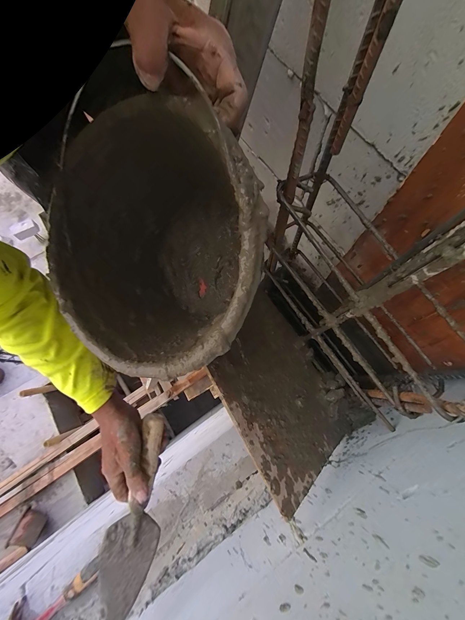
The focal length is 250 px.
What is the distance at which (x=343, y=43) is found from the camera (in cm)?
31.2

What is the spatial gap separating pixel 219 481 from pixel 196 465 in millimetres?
57

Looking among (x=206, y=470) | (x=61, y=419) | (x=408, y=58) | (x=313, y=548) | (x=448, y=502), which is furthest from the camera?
(x=61, y=419)

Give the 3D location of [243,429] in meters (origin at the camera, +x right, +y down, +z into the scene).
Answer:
(0.016, 0.176, 0.364)

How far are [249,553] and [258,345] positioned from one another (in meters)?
0.322

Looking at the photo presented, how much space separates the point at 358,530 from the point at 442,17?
519mm

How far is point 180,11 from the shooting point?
0.581ft

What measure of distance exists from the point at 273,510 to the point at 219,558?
0.381 ft

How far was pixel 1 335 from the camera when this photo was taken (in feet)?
1.028

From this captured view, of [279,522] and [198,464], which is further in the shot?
[198,464]

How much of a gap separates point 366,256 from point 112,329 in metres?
0.417

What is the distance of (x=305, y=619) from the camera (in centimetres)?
23.0

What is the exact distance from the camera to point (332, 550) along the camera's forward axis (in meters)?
0.278

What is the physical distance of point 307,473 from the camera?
0.389 metres

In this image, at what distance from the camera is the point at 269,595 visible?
0.288m

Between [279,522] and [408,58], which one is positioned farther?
[279,522]

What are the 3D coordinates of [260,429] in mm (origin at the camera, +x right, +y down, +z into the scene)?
(43, 183, 380)

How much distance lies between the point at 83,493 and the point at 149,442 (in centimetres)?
229.4

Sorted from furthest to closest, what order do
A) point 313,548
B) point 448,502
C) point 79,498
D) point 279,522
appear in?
point 79,498, point 279,522, point 313,548, point 448,502

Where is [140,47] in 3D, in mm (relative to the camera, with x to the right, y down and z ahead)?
(-64, -182, 172)

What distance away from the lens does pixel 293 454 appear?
15.36 inches

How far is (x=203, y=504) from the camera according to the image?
0.511 m

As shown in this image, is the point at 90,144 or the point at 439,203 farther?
the point at 439,203
